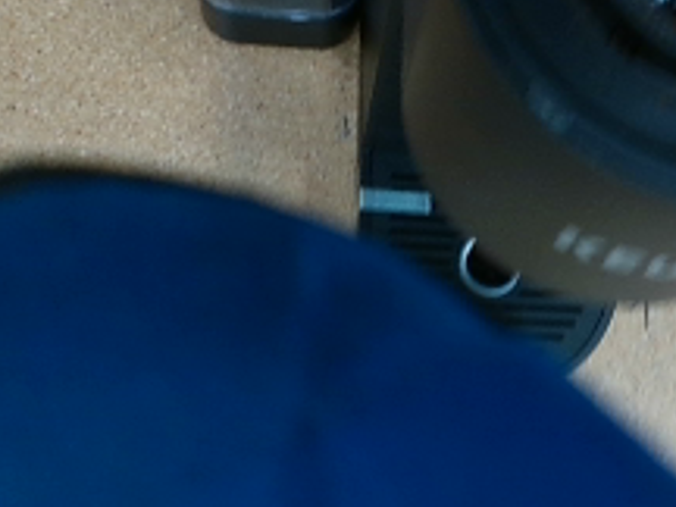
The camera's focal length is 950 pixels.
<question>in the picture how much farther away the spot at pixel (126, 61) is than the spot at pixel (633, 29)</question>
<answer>The spot at pixel (126, 61) sits 284 mm further back.</answer>
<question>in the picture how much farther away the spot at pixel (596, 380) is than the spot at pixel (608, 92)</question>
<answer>The spot at pixel (596, 380) sits 253 mm further back.</answer>
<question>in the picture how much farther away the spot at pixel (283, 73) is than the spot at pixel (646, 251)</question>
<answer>The spot at pixel (283, 73) sits 268 mm further back.</answer>
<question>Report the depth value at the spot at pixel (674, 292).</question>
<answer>It's 228 mm away.</answer>
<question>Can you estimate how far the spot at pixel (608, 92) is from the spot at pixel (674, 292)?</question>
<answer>65 mm or so.</answer>
